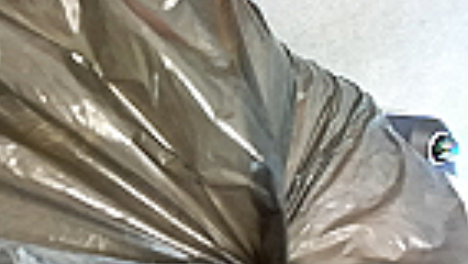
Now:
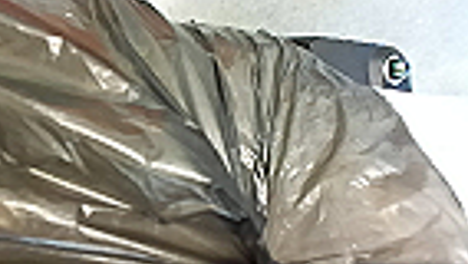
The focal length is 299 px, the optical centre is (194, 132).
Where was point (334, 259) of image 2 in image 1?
out of view
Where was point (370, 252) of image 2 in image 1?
out of view
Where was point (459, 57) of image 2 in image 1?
out of view
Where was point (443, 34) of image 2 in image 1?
out of view
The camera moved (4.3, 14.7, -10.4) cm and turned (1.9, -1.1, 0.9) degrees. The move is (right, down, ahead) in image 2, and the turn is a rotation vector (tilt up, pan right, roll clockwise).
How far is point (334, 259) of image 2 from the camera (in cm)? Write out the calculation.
In image 1: out of view, so can't triangulate
Depth ≈ 11.6 cm
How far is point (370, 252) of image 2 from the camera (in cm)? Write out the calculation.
In image 1: out of view, so can't triangulate
Depth ≈ 11.9 cm
